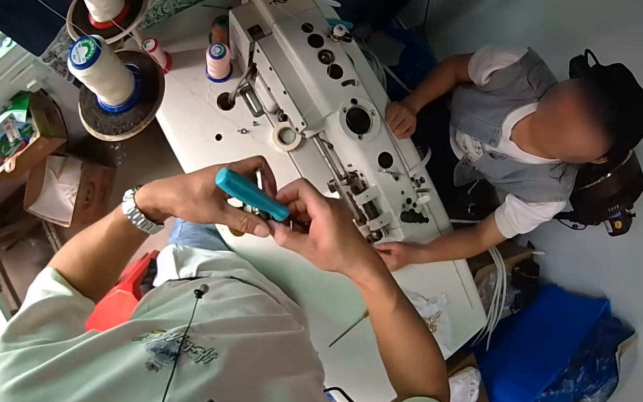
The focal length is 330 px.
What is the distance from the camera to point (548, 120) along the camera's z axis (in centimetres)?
51.2

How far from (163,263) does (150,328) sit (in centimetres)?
27.5

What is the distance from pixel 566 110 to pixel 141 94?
2.192ft

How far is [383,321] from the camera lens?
0.39 meters

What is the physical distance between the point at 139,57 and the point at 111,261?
0.26 metres

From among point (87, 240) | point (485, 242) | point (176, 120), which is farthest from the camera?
point (485, 242)

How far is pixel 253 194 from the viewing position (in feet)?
1.08

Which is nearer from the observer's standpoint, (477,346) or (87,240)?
(87,240)

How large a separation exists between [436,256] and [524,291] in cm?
92.9

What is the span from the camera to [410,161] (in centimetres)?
81.5

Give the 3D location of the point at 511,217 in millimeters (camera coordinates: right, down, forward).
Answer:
(485, 44, 723)

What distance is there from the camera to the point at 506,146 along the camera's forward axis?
69.0cm

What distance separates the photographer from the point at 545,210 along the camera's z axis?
0.64 m

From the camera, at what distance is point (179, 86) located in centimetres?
64.9

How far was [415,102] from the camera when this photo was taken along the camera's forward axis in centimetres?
79.5

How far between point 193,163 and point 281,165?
0.660 feet

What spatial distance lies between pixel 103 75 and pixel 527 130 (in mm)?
768

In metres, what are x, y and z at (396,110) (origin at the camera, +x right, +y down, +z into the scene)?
(0.183, -0.217, 0.751)

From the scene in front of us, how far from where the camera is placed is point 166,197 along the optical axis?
1.085 ft

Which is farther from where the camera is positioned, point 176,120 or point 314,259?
point 176,120

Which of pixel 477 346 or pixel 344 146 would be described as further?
pixel 477 346

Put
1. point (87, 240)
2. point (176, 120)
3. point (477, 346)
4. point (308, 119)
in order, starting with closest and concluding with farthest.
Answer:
1. point (87, 240)
2. point (308, 119)
3. point (176, 120)
4. point (477, 346)

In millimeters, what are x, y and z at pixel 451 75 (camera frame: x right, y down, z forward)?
(366, -345, 803)
